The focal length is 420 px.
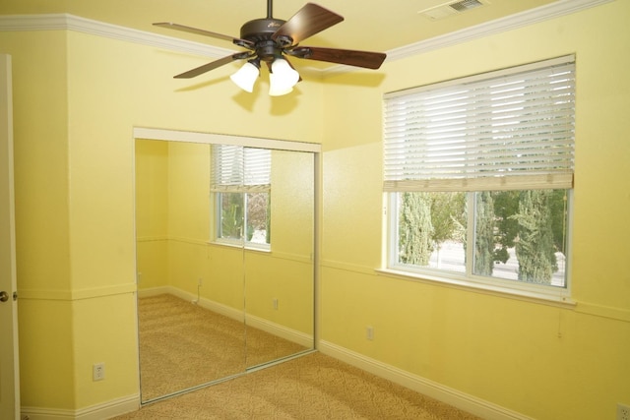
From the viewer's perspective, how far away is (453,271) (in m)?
3.17

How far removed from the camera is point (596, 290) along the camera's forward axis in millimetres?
2365

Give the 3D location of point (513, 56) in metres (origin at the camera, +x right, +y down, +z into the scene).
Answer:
(1.29, -1.00, 2.70)

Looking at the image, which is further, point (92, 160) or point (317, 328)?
point (317, 328)

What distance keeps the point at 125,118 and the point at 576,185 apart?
2.95 m

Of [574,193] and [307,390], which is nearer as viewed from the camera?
[574,193]

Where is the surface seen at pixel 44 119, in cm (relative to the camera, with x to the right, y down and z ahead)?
(-176, -59, 271)

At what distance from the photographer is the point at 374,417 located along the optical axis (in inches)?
114

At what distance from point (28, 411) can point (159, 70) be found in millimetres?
2506

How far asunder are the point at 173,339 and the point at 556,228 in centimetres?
288

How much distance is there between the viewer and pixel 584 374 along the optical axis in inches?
94.8

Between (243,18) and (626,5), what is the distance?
2.19 metres

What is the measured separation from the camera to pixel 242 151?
359cm

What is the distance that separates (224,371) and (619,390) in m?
2.76

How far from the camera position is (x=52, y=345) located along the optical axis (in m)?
2.76

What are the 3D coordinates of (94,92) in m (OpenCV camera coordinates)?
(-1.48, -0.79, 2.79)

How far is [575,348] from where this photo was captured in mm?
2449

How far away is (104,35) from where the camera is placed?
111 inches

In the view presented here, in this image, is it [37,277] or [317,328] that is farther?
[317,328]

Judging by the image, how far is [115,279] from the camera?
9.55 feet

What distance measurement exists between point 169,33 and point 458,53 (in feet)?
6.80

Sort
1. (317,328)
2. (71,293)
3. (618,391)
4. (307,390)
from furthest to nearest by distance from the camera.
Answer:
(317,328) → (307,390) → (71,293) → (618,391)

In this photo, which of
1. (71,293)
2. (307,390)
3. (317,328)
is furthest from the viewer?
(317,328)
